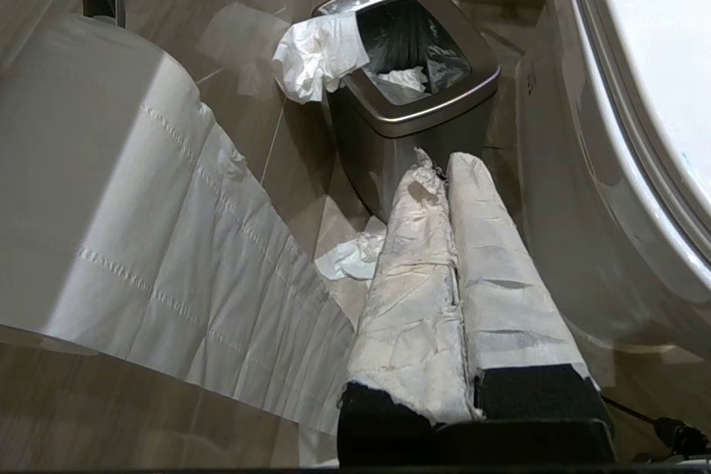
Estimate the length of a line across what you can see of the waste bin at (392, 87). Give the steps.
True span ≈ 22.7 cm
Opposite edges: (332, 127), (478, 32)
Span in pixels = √((478 - 332)² + (127 - 32)²) = 174 px
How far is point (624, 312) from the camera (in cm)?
64.6
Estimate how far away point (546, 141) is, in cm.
75.7
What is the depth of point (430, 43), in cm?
68.9
